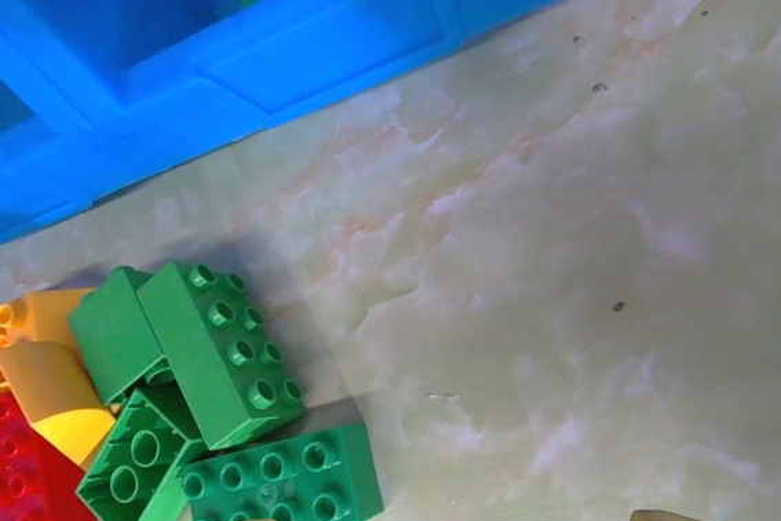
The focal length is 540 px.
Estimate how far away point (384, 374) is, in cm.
18.8
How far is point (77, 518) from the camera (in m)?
0.214
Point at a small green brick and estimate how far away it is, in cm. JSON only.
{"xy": [130, 488], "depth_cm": 19.6}
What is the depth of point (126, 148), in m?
0.179
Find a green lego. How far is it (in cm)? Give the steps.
Location: (240, 393)
Edge pixels: (180, 263), (261, 434)
Span in the image = sqrt((261 - 180)**2 + (434 - 263)**2) = 189 px
Physical span ~ 6.5 cm
Distance from the camera = focal length * physical span / span in the image = 540 * 6.5 / 189 = 18.6 cm
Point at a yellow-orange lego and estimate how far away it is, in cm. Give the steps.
Location: (44, 375)
Edge pixels: (22, 342), (92, 452)
Span in the image = sqrt((92 - 22)**2 + (452 - 342)**2) = 130 px
Physical span ~ 4.6 cm
Distance from the camera = focal length * physical span / span in the image = 540 * 4.6 / 130 = 19.1 cm
